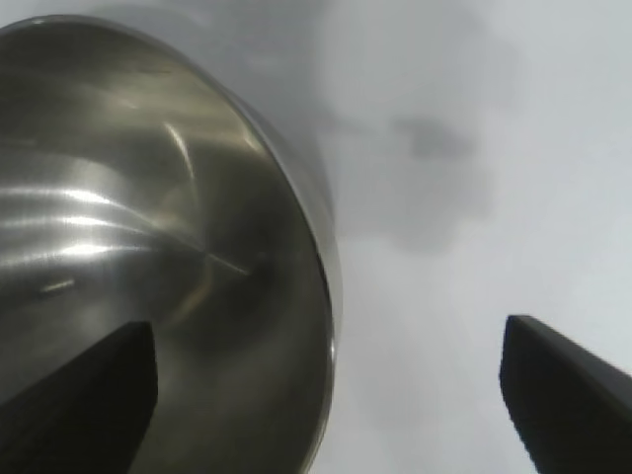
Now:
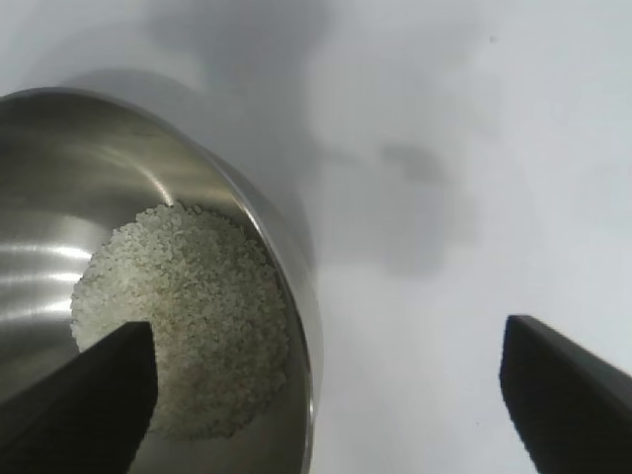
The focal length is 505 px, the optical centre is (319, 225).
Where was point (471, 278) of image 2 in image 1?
[504, 220]
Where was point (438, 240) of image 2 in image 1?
[470, 180]
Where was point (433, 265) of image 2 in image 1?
[463, 206]
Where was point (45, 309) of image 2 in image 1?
[63, 254]
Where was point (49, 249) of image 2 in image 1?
[62, 192]
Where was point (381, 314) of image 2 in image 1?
[407, 257]
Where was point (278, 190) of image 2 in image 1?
[298, 128]
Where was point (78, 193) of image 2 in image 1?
[88, 134]
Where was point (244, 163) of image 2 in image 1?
[261, 100]
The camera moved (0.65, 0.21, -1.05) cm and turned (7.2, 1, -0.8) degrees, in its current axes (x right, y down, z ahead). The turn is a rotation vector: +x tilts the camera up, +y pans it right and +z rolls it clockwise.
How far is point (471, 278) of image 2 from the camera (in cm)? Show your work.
Same point in image 1: (504, 220)
Lens distortion: small
With the camera's turn undone = (504, 220) rotated by (-7.2, -1, 0.8) degrees = (495, 286)
Shift in x = 495 - 471 = 24 px
Pixels from centre = 495 - 319 = 176 px
Depth = (focal length * move right - pixels from centre * move ahead) / shift = (505 * 0.65 - 176 * (-1.05)) / 24 = (328.25 - (-184.8)) / 24 = 513.05 / 24 = 21.4 cm
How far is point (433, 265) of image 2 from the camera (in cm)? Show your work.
Same point in image 1: (463, 206)
Lens distortion: small
With the camera's turn undone = (463, 206) rotated by (-7.2, -1, 0.8) degrees = (454, 271)
Shift in x = 454 - 433 = 21 px
Pixels from centre = 454 - 319 = 135 px
Depth = (focal length * move right - pixels from centre * move ahead) / shift = (505 * 0.65 - 135 * (-1.05)) / 21 = (328.25 - (-141.75)) / 21 = 470 / 21 = 22.4 cm
